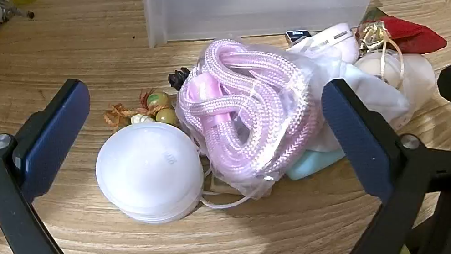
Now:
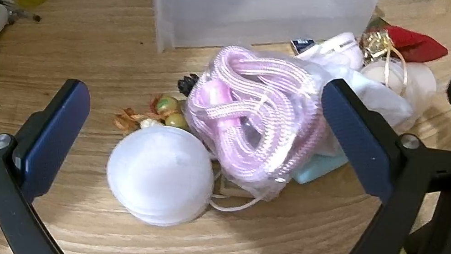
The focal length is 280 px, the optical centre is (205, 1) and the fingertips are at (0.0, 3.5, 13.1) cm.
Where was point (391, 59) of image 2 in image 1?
[387, 51]
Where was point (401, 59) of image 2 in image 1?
[398, 50]
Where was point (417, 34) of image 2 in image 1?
[415, 25]
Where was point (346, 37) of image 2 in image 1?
[341, 28]
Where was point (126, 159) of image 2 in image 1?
[115, 156]
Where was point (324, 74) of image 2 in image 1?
[314, 68]
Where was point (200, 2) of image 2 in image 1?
out of view
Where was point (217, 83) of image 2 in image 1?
[207, 78]
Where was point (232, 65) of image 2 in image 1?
[222, 58]
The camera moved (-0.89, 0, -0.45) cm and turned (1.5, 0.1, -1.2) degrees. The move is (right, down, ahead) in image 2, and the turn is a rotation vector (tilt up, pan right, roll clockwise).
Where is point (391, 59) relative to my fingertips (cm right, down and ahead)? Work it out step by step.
Match in image 1: (387, 51)
Lens distortion: too large to triangulate
Depth ≈ 18.7 cm
Right of the camera ≈ 15.0 cm
Down from the camera ≈ 4.6 cm
Offset = (right, down, depth) - fingertips = (15.0, 4.6, 18.7) - (0.0, 3.5, 13.1) = (15.0, 1.1, 5.6) cm
Between the fingers? no
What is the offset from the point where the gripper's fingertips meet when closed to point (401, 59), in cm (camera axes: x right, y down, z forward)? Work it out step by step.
Match in image 1: (398, 50)
Lens distortion: too large to triangulate
Depth ≈ 18.3 cm
Right of the camera ≈ 15.9 cm
Down from the camera ≈ 4.6 cm
Offset = (right, down, depth) - fingertips = (15.9, 4.6, 18.3) - (0.0, 3.5, 13.1) = (15.9, 1.1, 5.2) cm
Between the fingers? no
